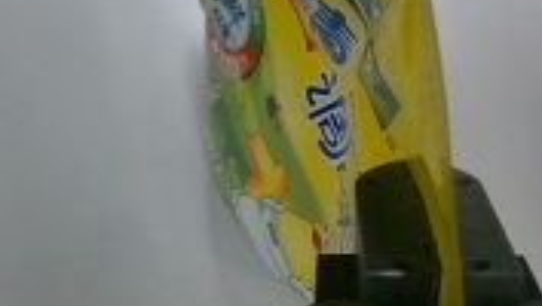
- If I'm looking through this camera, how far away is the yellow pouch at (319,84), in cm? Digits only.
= 14.1
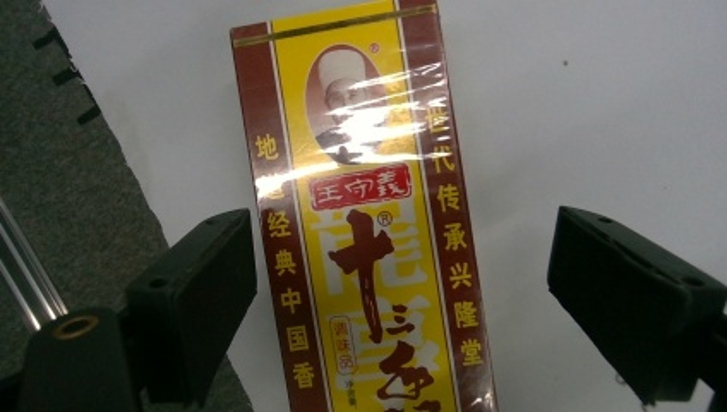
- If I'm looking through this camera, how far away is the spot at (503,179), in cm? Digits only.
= 12.6
